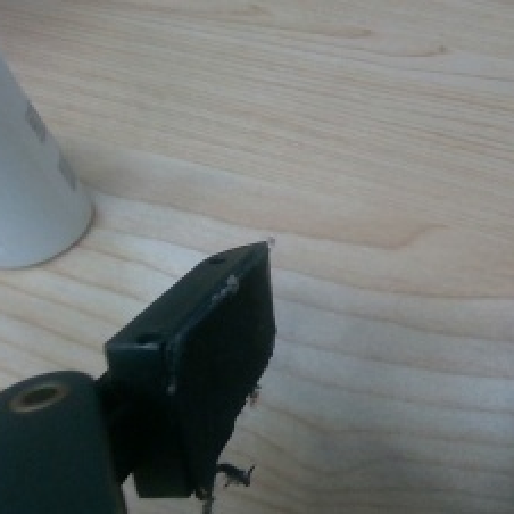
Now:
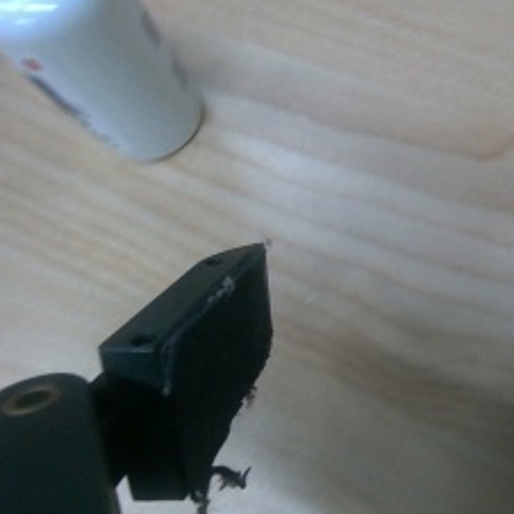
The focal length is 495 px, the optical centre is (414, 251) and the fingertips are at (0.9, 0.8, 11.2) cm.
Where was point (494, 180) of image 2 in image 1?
[405, 268]
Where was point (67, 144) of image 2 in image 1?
out of view
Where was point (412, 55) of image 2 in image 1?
[317, 160]
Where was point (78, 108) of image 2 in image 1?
out of view
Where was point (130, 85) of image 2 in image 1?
[6, 178]
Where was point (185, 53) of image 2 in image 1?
[80, 162]
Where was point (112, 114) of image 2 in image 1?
out of view
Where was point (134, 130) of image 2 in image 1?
[7, 231]
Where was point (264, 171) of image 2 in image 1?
[160, 272]
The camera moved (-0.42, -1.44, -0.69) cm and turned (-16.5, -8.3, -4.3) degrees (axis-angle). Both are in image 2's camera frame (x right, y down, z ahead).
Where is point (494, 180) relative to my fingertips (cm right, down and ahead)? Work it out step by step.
Match in image 1: (405, 268)
Lens distortion: small
With the camera's turn undone = (405, 268) rotated by (16.5, 8.3, 4.3) degrees = (483, 124)
Disparity in y = 124 - 180 = -56 px
Pixels from centre = 124 - 251 = -127 px
Depth = (focal length * move down - pixels from centre * move ahead) / disparity = (495 * (-1.44) - (-127) * (-0.69)) / (-56) = (-712.8 - 87.63) / (-56) = -800.43 / (-56) = 14.3 cm
Right of the camera = (x - centre x) * depth / focal length = (494 - 414) * 14.3 / 495 = 2.3 cm
Down from the camera = (y - centre y) * depth / focal length = (180 - 251) * 14.3 / 495 = -2.1 cm
Offset = (right, down, depth) - fingertips = (2.3, -2.1, 14.3) - (0.9, 0.8, 11.2) = (1.4, -2.9, 3.1) cm
Would closing now pinch that exact spot? no
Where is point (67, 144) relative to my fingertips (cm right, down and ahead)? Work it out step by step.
Match in image 1: out of view, so can't triangulate
Estimated depth ≈ 14.4 cm
Right of the camera = (x - centre x) * depth / focal length = (67 - 414) * 14.4 / 495 = -10.1 cm
Down from the camera = (y - centre y) * depth / focal length = (144 - 251) * 14.4 / 495 = -3.1 cm
Offset = (right, down, depth) - fingertips = (-10.1, -3.1, 14.4) - (0.9, 0.8, 11.2) = (-11.0, -3.9, 3.2) cm
Would closing now pinch that exact spot? no
